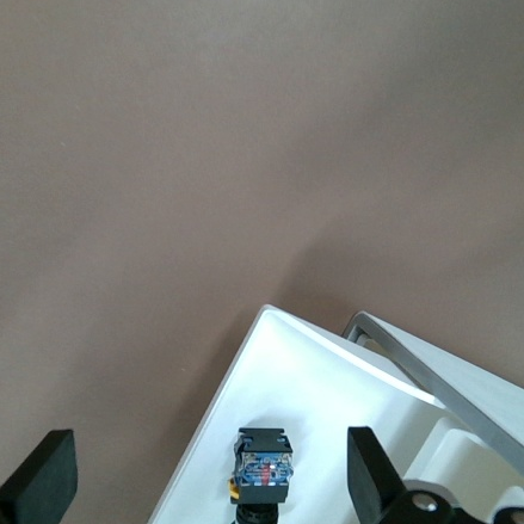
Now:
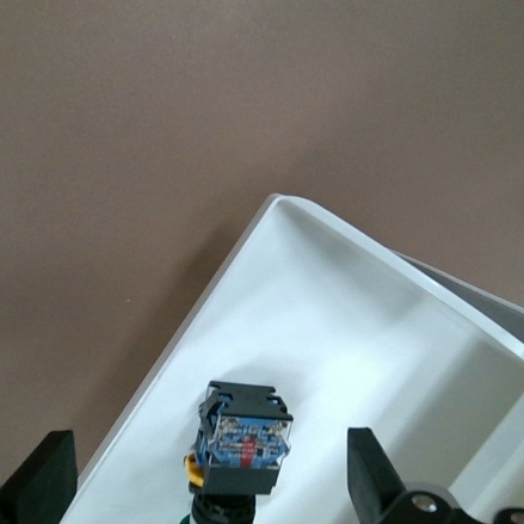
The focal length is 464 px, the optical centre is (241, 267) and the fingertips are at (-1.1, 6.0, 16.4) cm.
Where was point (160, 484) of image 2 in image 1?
[214, 500]
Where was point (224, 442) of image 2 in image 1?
[249, 469]
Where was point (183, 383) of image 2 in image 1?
[221, 431]
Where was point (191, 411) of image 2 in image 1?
[229, 449]
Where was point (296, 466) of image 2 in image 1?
[307, 482]
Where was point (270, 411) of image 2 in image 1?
[278, 447]
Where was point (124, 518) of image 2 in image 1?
out of view
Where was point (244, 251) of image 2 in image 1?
[248, 346]
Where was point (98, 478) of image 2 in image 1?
[172, 498]
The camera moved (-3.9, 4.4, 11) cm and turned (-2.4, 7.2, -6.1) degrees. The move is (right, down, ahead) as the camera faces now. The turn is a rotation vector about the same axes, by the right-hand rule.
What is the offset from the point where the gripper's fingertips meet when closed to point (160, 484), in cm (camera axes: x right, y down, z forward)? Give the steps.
In image 1: (214, 500)
Lens distortion: small
Corrected for the turn = (214, 500) rotated by (2.4, -7.2, 6.1) degrees = (132, 473)
Shift in x = 132 - 160 = -28 px
Pixels from centre = 132 - 241 = -109 px
Depth = (focal length * move right - pixels from centre * move ahead) / shift = (464 * (-3.9) - (-109) * 11) / (-28) = (-1809.6 - (-1199)) / (-28) = -610.6 / (-28) = 21.8 cm
Right of the camera = (x - centre x) * depth / focal length = (160 - 241) * 21.8 / 464 = -3.8 cm
Down from the camera = (y - centre y) * depth / focal length = (484 - 267) * 21.8 / 464 = 10.2 cm
Offset = (right, down, depth) - fingertips = (-3.8, 10.2, 21.8) - (-1.1, 6.0, 16.4) = (-2.7, 4.2, 5.4) cm
Between the fingers? no
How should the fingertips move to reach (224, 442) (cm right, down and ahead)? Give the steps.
In image 1: (249, 469)
Lens distortion: small
Corrected for the turn = (249, 469) rotated by (2.4, -7.2, 6.1) degrees = (171, 445)
Shift in x = 171 - 224 = -53 px
Pixels from centre = 171 - 241 = -70 px
Depth = (focal length * move right - pixels from centre * move ahead) / shift = (464 * (-3.9) - (-70) * 11) / (-53) = (-1809.6 - (-770)) / (-53) = -1039.6 / (-53) = 19.6 cm
Right of the camera = (x - centre x) * depth / focal length = (224 - 241) * 19.6 / 464 = -0.7 cm
Down from the camera = (y - centre y) * depth / focal length = (442 - 267) * 19.6 / 464 = 7.4 cm
Offset = (right, down, depth) - fingertips = (-0.7, 7.4, 19.6) - (-1.1, 6.0, 16.4) = (0.4, 1.4, 3.2) cm
Between the fingers? no
